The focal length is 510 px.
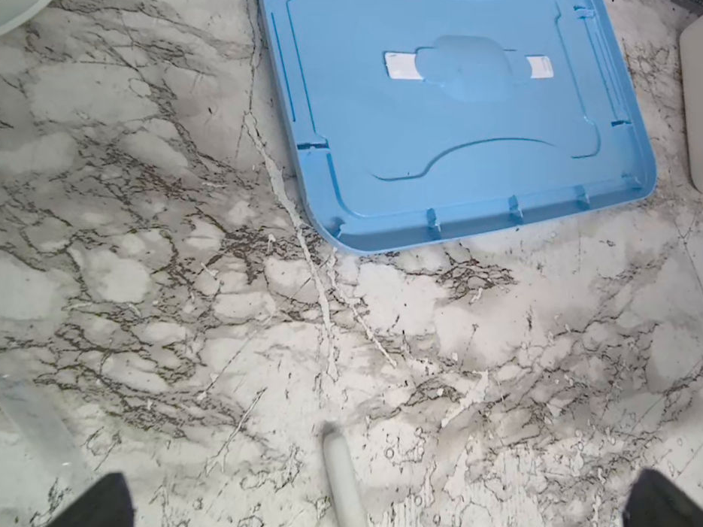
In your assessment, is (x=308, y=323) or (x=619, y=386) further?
(x=619, y=386)

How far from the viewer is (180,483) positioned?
25.8 cm

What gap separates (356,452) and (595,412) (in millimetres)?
190

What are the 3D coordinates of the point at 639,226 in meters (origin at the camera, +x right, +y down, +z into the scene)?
(0.254, -0.032, 0.430)

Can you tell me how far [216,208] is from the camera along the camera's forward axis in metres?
0.29

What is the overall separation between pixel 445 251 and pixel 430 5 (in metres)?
0.18

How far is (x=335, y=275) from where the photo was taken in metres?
0.31

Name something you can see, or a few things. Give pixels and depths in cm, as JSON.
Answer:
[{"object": "white pestle-like stick", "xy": [356, 524], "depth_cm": 27.8}]

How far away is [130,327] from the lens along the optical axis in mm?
260

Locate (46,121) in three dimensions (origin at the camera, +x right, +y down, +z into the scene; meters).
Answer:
(-0.155, -0.069, 0.260)

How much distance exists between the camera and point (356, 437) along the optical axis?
29.6cm

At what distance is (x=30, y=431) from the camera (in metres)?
0.23

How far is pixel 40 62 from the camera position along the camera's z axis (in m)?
0.26

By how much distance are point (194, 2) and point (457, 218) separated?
21.5cm

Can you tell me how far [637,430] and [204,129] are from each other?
0.37 metres

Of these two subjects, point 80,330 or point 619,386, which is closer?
point 80,330

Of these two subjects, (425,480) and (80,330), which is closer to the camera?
(80,330)

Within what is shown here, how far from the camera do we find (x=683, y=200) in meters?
0.46
